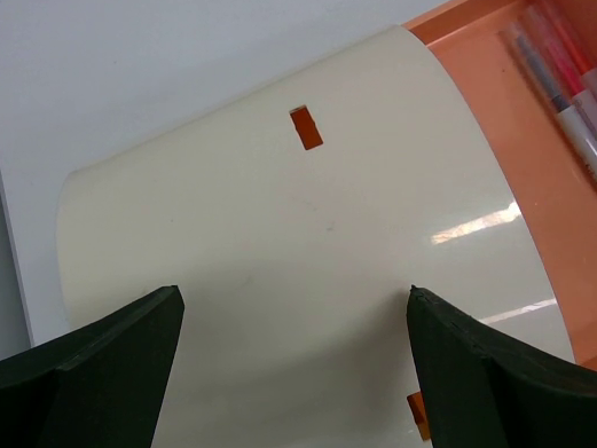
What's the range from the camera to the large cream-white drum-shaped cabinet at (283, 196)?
Around 16.3 centimeters

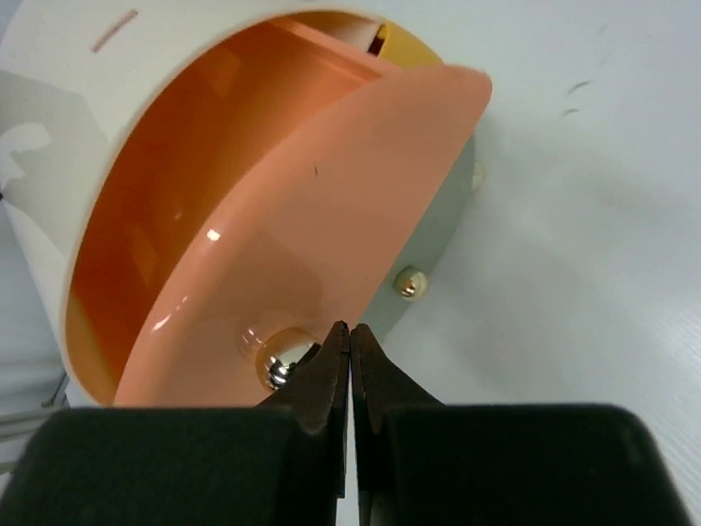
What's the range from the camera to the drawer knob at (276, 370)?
Around 13.4 centimeters

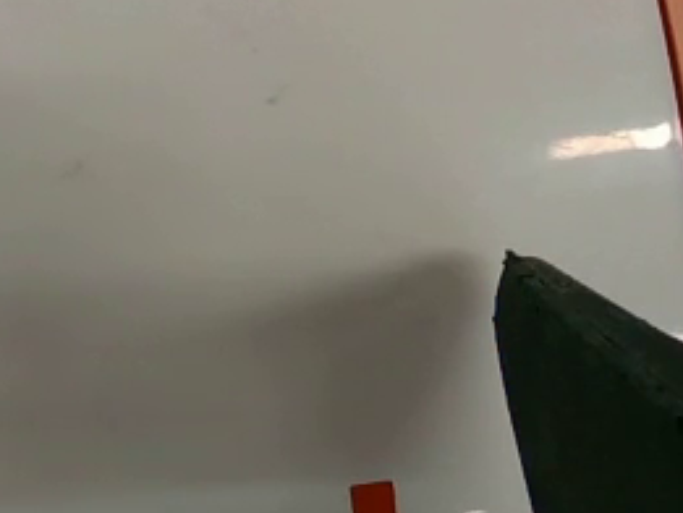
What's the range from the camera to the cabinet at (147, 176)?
Around 16.2 centimeters

